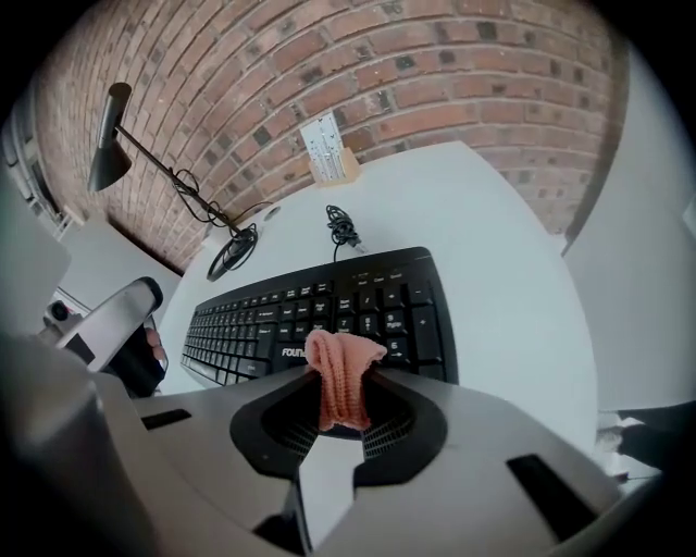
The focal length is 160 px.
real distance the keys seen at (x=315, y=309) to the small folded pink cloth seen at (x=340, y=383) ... 6.7 cm.
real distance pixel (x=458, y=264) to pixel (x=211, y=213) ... 43.0 cm.
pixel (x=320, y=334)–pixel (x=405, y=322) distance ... 5.6 cm.
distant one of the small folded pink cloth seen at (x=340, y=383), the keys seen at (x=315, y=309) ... The keys.
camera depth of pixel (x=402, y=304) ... 11.0 cm.
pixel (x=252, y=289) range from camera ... 20.6 cm.
